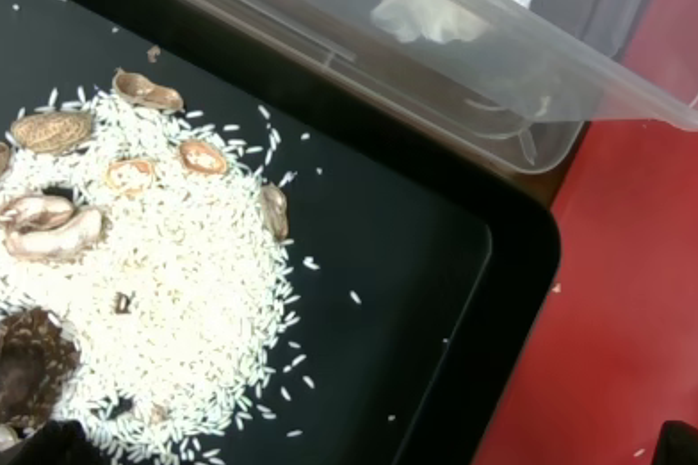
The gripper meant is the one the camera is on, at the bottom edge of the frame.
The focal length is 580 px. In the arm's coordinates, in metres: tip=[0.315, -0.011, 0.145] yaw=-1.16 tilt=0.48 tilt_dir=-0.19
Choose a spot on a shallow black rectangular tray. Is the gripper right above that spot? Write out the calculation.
Shallow black rectangular tray: pixel (424, 237)
Going straight down, the gripper lands at: (269, 304)
Error right in the picture ≈ 0.069 m
Error up in the picture ≈ 0.028 m
Picture right, in the arm's axes = (cos(yaw), sin(yaw)) = (cos(-1.16), sin(-1.16)) = (0.399, -0.917)
Picture up, in the arm's axes = (-sin(yaw), cos(yaw)) = (0.917, 0.399)
Move = error right · picture right + error up · picture up = 0.069 · (0.399, -0.917) + 0.028 · (0.917, 0.399) = (0.053, -0.052) m
Goal = tip + move = (0.315, -0.011) + (0.053, -0.052) = (0.368, -0.063) m
Length of the move = √(0.053² + (-0.052)²) = 0.074 m
Lined up (within 0.02 m)? 0.074 ≥ 0.02, so no
